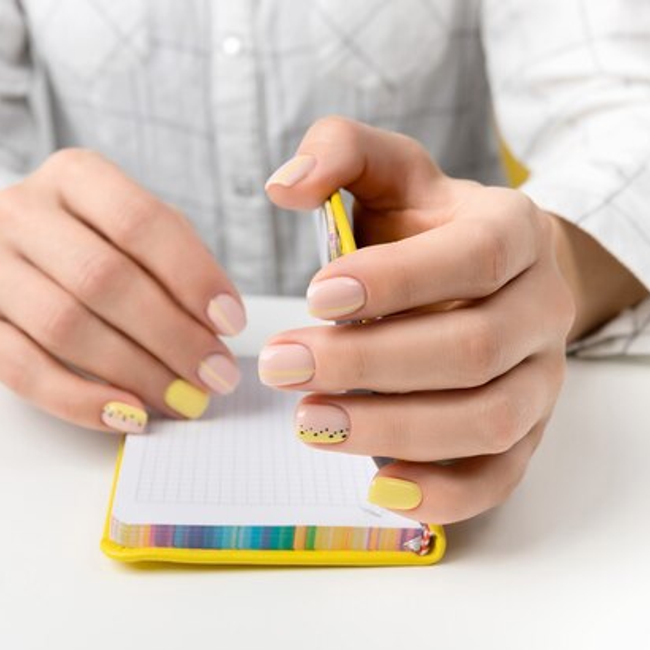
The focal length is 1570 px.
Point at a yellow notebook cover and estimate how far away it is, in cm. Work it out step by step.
Pixel: (252, 495)
Edges: (116, 473), (443, 530)
Apparent span = √((443 - 116)² + (530 - 473)²) = 332 px
Physical span ≈ 8.6 cm
Distance = focal length × physical span / apparent span = 1570 × 8.6 / 332 = 40.7 cm
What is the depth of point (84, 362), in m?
0.46
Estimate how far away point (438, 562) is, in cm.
40.0
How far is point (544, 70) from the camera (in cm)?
59.5
